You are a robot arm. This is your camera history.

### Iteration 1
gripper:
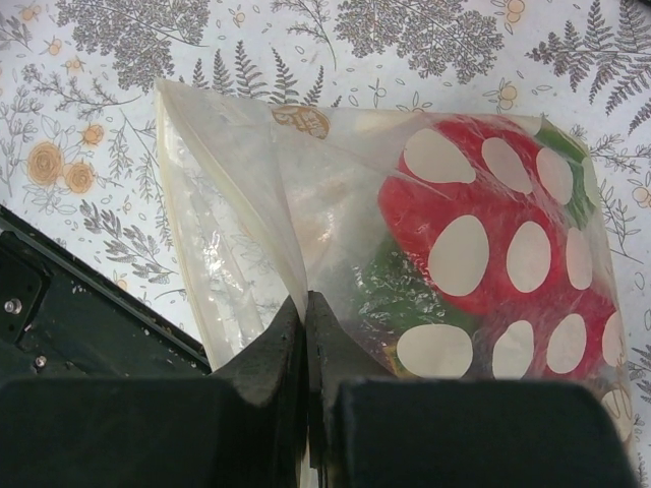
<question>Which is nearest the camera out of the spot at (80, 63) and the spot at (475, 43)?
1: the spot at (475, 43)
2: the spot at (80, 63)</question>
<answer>1</answer>
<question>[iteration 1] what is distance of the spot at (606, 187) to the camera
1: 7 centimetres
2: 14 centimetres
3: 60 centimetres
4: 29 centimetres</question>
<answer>4</answer>

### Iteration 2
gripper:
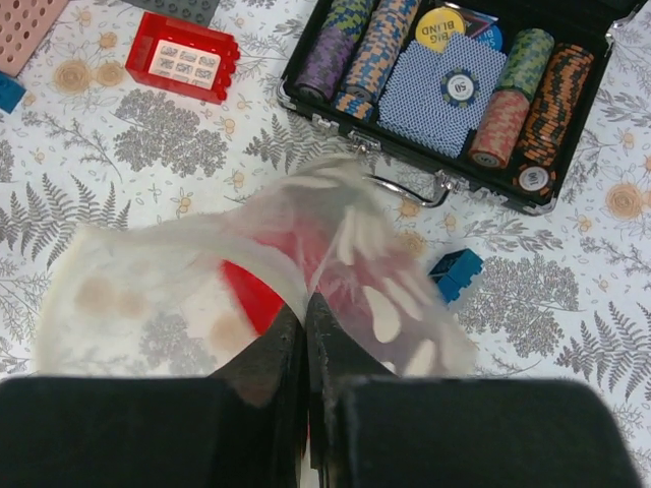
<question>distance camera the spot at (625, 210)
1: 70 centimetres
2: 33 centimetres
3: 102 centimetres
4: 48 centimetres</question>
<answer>4</answer>

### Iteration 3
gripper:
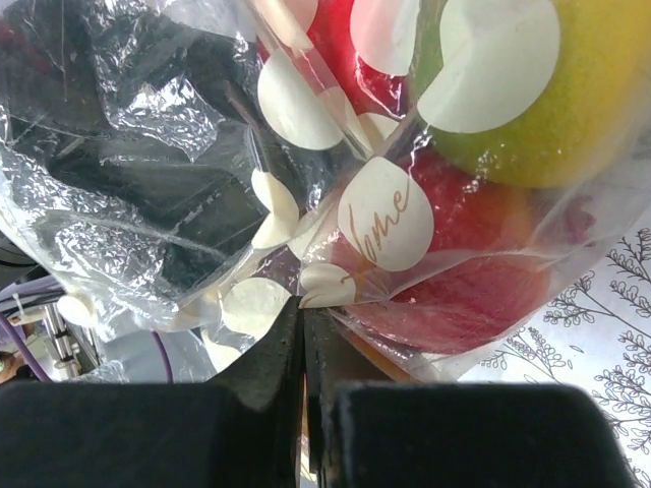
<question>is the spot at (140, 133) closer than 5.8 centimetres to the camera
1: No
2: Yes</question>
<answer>1</answer>

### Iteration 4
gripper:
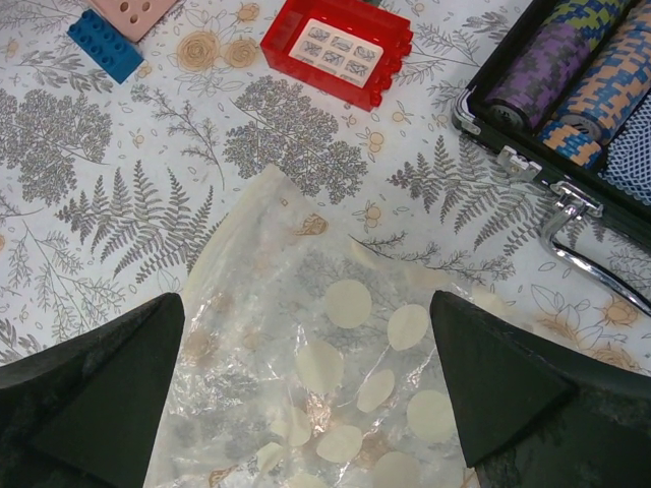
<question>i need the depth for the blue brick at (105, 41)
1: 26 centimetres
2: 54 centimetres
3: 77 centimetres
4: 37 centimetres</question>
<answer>4</answer>
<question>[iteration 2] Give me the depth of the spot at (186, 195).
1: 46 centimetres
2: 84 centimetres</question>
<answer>1</answer>
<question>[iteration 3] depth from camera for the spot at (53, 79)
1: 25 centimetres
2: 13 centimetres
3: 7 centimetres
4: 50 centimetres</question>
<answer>2</answer>
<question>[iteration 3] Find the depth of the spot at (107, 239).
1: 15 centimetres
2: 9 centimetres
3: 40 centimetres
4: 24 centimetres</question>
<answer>1</answer>
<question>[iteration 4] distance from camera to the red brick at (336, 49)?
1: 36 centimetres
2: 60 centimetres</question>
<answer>1</answer>
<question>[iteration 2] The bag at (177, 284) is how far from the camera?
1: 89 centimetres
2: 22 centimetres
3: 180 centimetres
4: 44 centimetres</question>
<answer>4</answer>
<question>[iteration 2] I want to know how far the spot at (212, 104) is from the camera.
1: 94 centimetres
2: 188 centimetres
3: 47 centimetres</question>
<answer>3</answer>
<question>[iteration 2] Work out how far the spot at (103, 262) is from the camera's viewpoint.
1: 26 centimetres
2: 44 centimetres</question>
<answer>2</answer>
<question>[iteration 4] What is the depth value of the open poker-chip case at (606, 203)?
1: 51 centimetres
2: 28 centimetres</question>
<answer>2</answer>
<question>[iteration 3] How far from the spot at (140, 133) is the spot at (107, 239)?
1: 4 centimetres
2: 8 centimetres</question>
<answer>1</answer>
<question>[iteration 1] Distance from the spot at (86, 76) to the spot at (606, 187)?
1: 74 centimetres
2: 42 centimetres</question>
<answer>2</answer>
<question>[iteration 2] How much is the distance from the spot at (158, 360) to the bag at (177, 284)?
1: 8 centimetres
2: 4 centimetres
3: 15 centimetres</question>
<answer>1</answer>
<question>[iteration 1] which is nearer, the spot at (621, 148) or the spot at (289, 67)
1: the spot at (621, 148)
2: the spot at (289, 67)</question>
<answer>1</answer>
